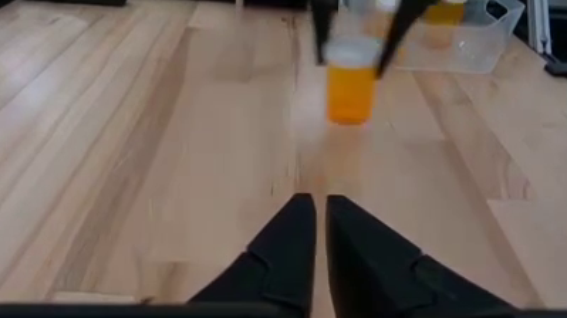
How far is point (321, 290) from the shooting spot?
27.7 centimetres

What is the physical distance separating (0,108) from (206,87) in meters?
0.19

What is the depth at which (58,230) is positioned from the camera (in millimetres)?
292

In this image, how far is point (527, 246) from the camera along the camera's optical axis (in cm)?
31.5

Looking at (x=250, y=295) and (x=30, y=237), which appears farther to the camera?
(x=30, y=237)

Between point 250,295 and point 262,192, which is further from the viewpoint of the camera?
point 262,192

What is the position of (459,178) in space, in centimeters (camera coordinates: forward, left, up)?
(37.6, -14.4, -1.6)

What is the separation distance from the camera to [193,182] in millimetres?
343

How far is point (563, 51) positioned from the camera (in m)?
0.74

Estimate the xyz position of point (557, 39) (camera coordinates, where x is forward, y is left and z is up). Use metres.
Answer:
(0.722, -0.439, 0.192)

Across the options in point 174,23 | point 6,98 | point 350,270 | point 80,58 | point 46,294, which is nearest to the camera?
point 350,270

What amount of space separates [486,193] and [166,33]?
433 mm

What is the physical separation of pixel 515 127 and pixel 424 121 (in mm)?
93

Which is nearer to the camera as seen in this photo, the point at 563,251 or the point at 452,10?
the point at 563,251

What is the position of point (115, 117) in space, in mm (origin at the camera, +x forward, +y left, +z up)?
(410, 150, 38)

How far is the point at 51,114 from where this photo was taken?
1.331 ft

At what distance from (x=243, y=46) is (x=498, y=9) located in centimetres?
33.9

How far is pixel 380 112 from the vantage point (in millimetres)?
459

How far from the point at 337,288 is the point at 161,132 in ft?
1.07

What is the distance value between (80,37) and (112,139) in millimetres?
250

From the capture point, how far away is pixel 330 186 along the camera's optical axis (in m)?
0.35

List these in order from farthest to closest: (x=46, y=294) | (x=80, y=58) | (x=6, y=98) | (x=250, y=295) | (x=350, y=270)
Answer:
(x=80, y=58)
(x=6, y=98)
(x=46, y=294)
(x=350, y=270)
(x=250, y=295)

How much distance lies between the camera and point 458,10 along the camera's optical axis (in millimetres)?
516
